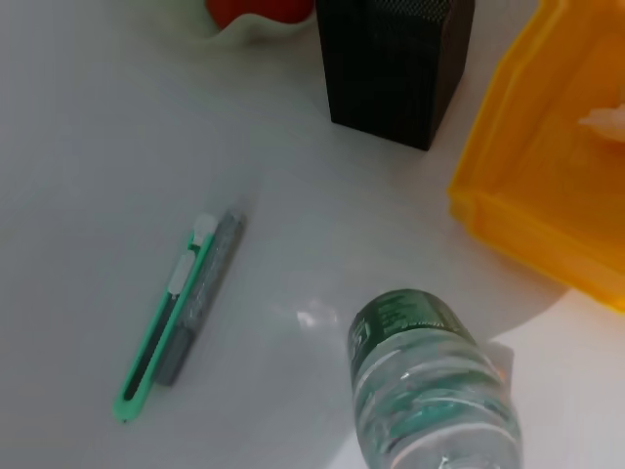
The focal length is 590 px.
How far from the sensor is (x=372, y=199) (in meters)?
0.381

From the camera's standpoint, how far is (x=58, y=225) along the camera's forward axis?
1.300 ft

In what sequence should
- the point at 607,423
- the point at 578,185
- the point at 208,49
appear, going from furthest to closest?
the point at 208,49 → the point at 578,185 → the point at 607,423

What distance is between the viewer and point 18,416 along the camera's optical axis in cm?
34.3

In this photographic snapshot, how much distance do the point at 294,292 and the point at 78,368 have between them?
0.440ft

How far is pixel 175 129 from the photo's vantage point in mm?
421

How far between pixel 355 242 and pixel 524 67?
5.70 inches

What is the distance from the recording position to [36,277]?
1.249 feet

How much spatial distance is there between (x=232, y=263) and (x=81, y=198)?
0.119 metres

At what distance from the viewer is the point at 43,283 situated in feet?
1.241

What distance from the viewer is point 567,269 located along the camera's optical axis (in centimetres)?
30.7

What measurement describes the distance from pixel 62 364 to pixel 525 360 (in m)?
0.267

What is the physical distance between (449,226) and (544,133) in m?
0.090

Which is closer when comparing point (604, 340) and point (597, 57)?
point (604, 340)

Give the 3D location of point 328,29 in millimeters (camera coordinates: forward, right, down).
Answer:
(328, 5, -114)

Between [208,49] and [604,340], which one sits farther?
[208,49]

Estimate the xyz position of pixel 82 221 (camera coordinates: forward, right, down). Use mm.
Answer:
(395, -157, -10)

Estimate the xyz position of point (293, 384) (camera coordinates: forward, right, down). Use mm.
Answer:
(335, -14, 84)

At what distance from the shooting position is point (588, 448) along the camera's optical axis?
0.306 metres

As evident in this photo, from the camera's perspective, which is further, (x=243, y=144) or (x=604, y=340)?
(x=243, y=144)

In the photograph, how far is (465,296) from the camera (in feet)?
1.138

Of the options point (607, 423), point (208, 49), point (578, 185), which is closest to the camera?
point (607, 423)

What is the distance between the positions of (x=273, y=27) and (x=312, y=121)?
0.217ft
